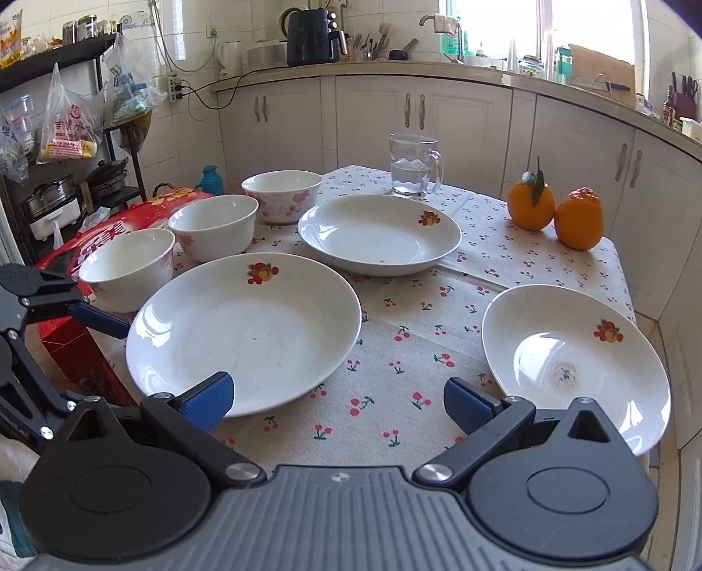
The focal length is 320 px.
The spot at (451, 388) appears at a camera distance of 12 cm.
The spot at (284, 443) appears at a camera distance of 19 cm.
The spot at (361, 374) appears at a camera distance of 23 cm.
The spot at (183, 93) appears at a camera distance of 135 cm.
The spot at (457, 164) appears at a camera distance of 112 cm.
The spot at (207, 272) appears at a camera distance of 29 cm.
